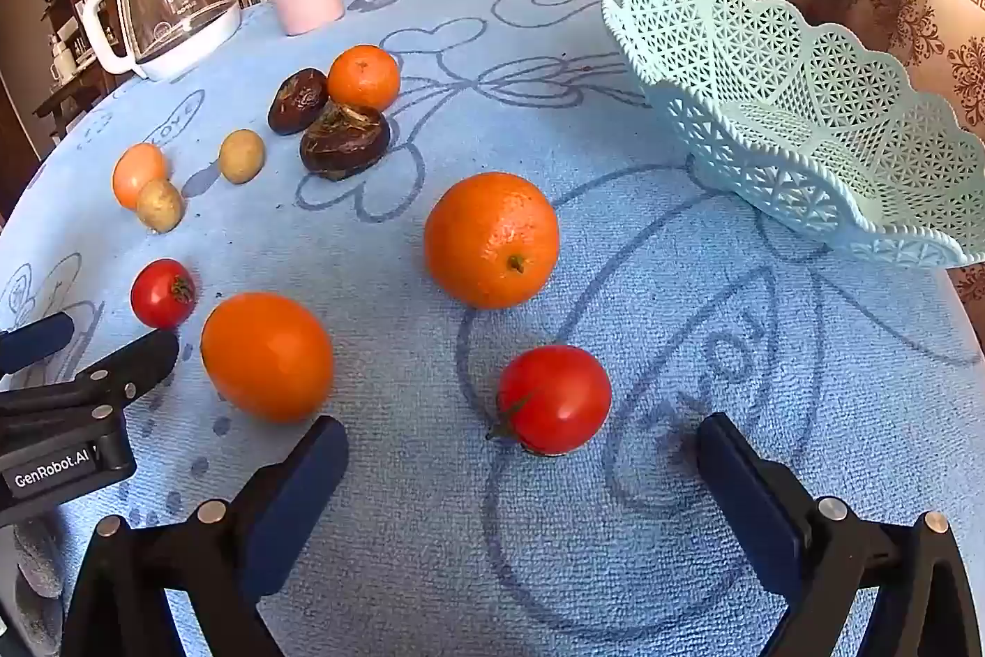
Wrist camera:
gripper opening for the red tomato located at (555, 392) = 2.6cm
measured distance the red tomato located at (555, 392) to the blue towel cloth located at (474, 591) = 5.2cm
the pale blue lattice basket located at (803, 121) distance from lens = 19.4cm
